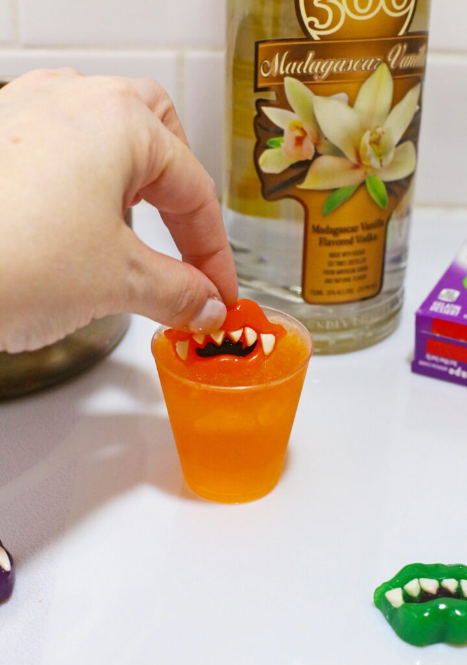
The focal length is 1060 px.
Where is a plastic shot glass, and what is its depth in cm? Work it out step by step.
Location: (234, 416)
Endpoints: (198, 493), (283, 313)
Apparent size = √((283 − 198)² + (493 − 313)²) = 199 px
Physical size ≈ 5.5 cm
Depth = focal length × physical size / apparent size = 1060 × 5.5 / 199 = 29.3 cm
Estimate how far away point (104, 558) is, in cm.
27.8
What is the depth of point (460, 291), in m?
0.360
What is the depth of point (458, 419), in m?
0.337
